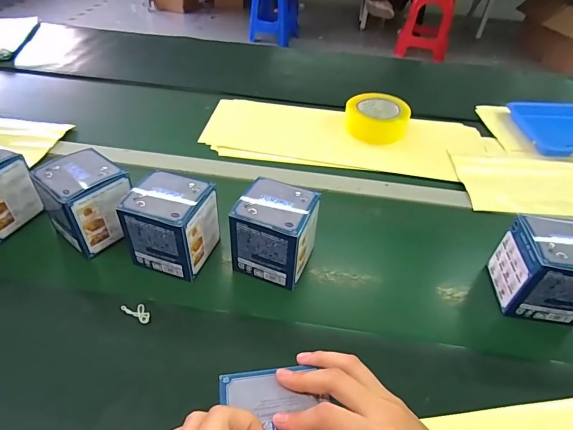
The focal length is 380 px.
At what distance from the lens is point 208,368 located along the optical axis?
0.396 metres

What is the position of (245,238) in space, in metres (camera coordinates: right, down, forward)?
(-0.046, 0.027, 0.422)

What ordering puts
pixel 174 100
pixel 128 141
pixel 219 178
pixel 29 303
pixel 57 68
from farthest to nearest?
pixel 57 68
pixel 174 100
pixel 128 141
pixel 219 178
pixel 29 303

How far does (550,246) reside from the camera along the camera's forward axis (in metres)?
0.389

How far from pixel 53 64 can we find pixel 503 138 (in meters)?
1.018

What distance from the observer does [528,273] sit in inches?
15.76

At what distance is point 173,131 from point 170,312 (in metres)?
0.401

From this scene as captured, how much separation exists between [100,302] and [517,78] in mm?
1270

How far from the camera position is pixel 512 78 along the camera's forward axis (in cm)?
115.5

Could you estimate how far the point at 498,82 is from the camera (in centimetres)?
119.9

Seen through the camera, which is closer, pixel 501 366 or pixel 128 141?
pixel 501 366

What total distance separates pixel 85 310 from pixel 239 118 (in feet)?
1.490

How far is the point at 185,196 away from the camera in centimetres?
42.2

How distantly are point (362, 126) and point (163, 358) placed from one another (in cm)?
52.5

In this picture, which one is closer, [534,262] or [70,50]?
[534,262]

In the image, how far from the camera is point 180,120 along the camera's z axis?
0.726 metres

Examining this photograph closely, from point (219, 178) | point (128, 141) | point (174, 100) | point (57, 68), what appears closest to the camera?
point (219, 178)

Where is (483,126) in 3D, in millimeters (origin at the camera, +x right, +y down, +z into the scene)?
(411, -184, 783)

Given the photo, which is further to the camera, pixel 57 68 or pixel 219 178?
pixel 57 68

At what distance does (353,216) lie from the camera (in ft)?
1.915

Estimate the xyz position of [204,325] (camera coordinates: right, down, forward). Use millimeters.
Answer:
(-92, 125, 422)

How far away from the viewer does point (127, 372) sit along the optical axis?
36.7 centimetres

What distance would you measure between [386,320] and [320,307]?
4.54 inches
